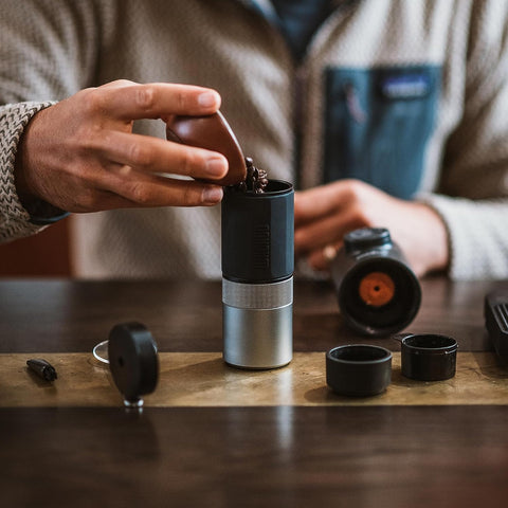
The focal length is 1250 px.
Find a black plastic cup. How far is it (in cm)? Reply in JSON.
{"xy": [358, 369], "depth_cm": 88.5}
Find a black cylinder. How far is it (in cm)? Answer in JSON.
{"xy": [375, 283], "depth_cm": 104.7}
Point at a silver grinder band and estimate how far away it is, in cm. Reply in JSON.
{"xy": [257, 324], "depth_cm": 93.1}
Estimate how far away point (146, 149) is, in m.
0.884
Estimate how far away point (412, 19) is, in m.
1.396
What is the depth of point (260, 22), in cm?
135.5
